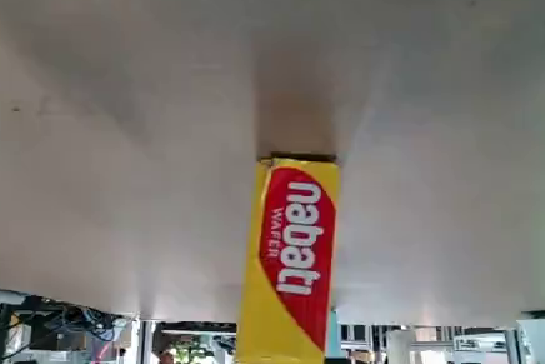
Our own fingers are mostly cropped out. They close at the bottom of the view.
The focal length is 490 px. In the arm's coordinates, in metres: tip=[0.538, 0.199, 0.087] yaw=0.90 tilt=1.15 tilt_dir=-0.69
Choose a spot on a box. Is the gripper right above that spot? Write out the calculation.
Box: at (290, 260)
Where the gripper would land: (201, 118)
Offset right in the image ≈ 0.038 m
Offset up in the image ≈ -0.034 m
Image right, in the arm's axes = (cos(yaw), sin(yaw)) = (cos(0.90), sin(0.90)) = (0.622, 0.783)
Image up, in the arm's axes = (-sin(yaw), cos(yaw)) = (-0.783, 0.622)
Move = offset right * image right + offset up * image up = 0.038 * (0.622, 0.783) + (-0.034) * (-0.783, 0.622) = (0.050, 0.009) m
Target = tip + move = (0.538, 0.199) + (0.050, 0.009) = (0.588, 0.208) m
Length of the move = sqrt(0.050^2 + 0.009^2) = 0.051 m
Lined up (within 0.02 m)? 0.051 >= 0.02, so no
